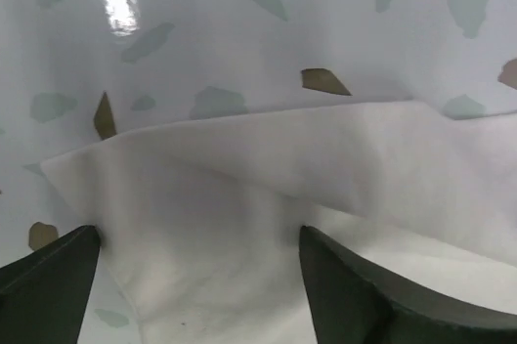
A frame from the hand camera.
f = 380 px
From the tips of the fingers, how far is it to the fabric at <199, 204>?
Answer: 1.2 cm
